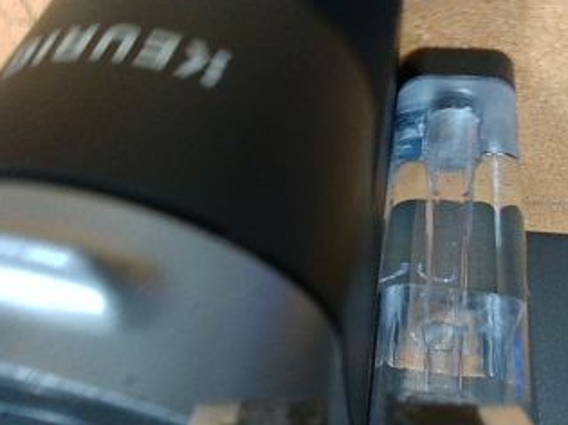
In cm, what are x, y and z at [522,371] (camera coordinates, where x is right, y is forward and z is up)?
(11.3, 26.3, -7.6)

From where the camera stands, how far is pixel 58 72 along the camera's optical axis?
126 millimetres

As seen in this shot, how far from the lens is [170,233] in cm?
10.6

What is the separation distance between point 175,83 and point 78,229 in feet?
0.14

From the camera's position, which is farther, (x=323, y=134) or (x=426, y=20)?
(x=426, y=20)

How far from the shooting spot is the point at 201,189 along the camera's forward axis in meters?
0.11

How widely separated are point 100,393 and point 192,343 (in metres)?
0.02

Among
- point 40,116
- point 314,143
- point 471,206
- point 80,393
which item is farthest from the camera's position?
point 471,206

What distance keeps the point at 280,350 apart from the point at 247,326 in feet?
0.03

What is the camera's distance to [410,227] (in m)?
0.32

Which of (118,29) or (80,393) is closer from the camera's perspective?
(80,393)

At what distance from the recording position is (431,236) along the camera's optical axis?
1.044ft

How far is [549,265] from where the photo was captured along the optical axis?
509 millimetres

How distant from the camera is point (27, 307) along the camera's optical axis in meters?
0.09

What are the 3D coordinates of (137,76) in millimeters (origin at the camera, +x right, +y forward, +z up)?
(-32, 124, 30)

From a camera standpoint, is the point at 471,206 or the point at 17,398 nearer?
the point at 17,398

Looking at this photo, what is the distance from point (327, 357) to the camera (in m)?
0.13

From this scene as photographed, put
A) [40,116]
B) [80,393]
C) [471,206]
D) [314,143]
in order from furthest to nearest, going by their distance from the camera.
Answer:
[471,206] → [314,143] → [40,116] → [80,393]

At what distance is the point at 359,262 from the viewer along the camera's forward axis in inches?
6.26

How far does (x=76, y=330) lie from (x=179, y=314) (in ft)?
0.06

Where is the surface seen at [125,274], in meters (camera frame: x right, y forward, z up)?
(-0.028, 0.098, -0.011)

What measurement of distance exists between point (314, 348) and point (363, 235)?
49 mm

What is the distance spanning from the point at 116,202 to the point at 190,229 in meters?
0.01
